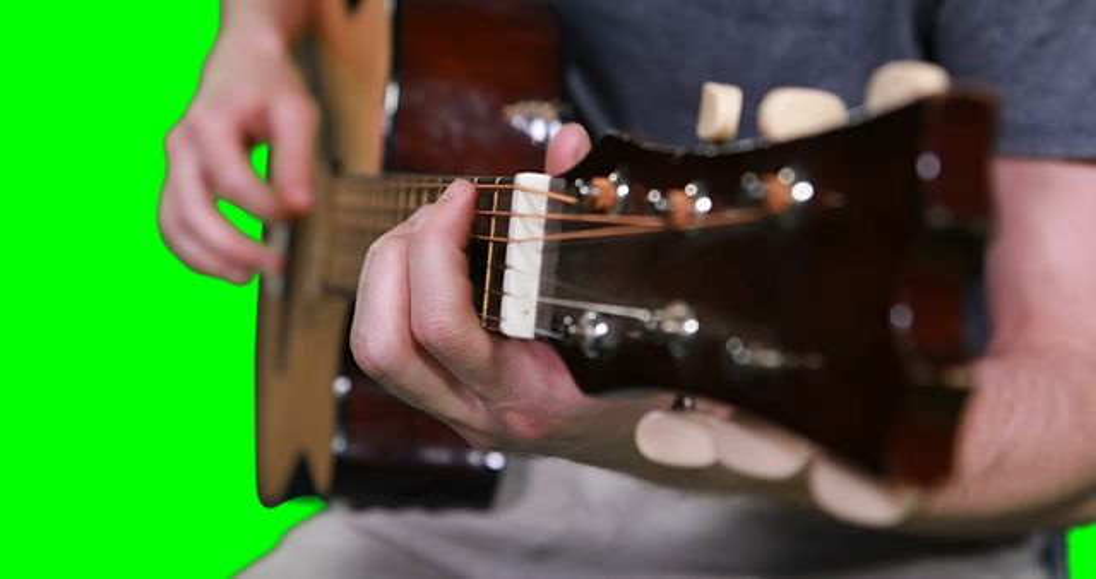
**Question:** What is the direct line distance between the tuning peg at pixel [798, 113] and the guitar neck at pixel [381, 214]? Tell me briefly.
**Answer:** About 30.6 cm.

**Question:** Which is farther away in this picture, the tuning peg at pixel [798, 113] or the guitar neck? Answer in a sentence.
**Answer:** The farther one is the guitar neck.

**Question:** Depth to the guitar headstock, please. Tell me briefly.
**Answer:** 37.9 cm.

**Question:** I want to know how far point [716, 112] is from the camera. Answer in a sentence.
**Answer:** I'd estimate 40.2 cm.

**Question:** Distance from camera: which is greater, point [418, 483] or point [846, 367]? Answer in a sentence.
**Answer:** Point [418, 483] is farther.

